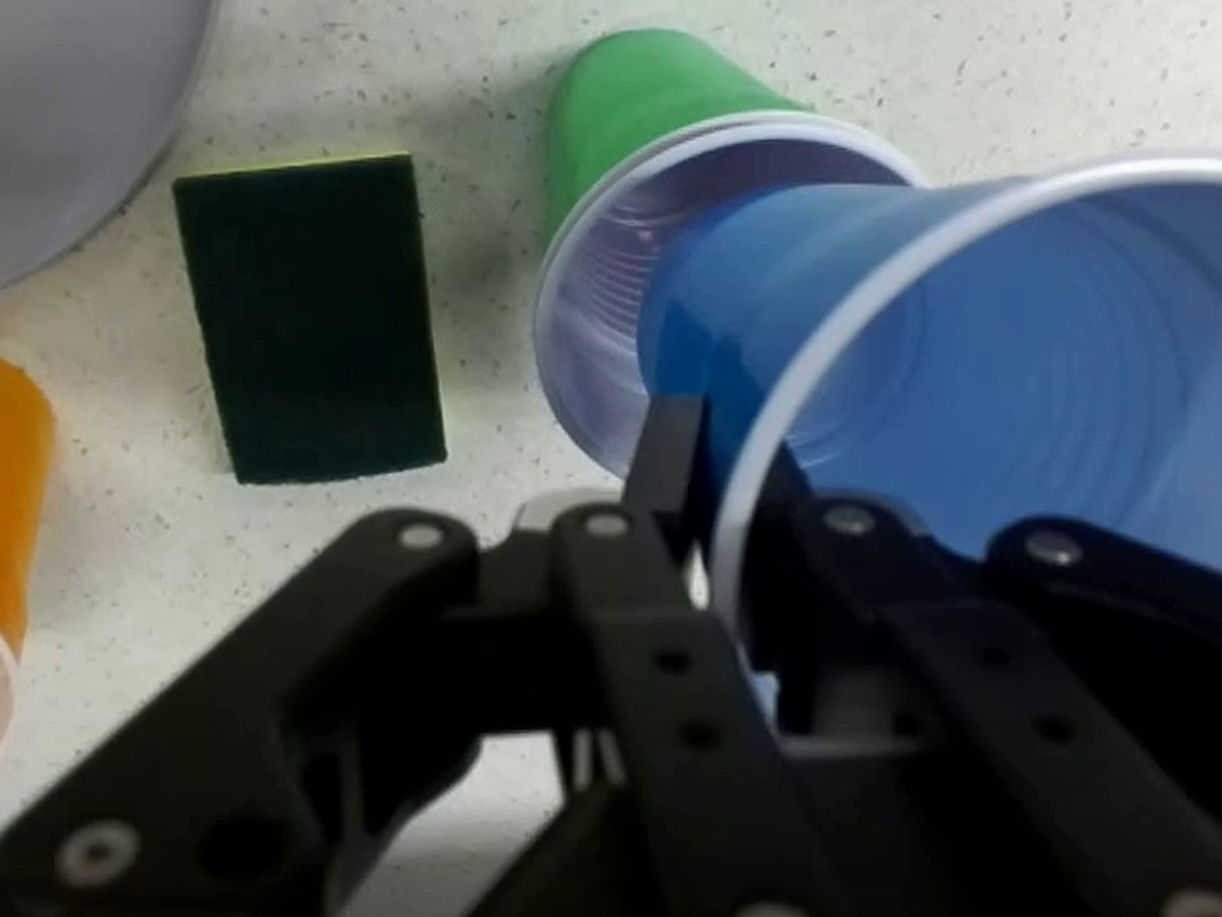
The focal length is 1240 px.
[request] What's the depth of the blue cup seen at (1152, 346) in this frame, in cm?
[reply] Depth: 19.0 centimetres.
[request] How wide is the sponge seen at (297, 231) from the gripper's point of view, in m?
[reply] Roughly 0.069 metres.
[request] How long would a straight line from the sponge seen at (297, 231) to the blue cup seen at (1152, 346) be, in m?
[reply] I get 0.238 metres.
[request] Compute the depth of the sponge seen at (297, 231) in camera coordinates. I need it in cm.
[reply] Estimated at 36.7 centimetres.
